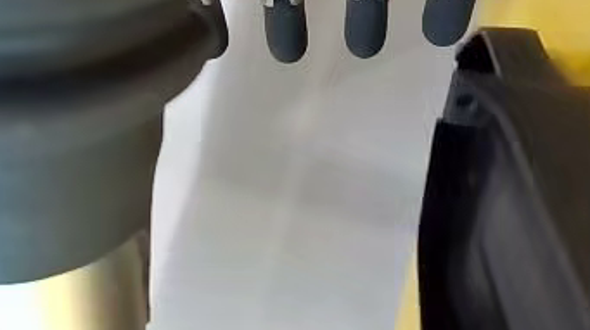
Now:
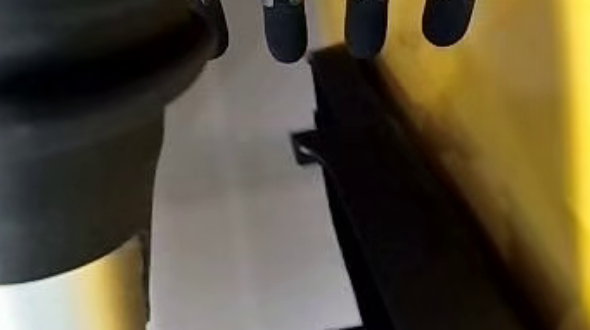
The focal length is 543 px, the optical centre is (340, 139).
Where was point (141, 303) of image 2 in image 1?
on the gripper
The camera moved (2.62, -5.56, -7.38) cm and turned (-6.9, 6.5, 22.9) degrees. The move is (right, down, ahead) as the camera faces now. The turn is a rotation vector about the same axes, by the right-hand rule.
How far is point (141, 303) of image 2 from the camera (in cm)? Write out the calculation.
Same point in image 1: it moves with the camera, so can't triangulate
Estimated depth ≈ 8.1 cm
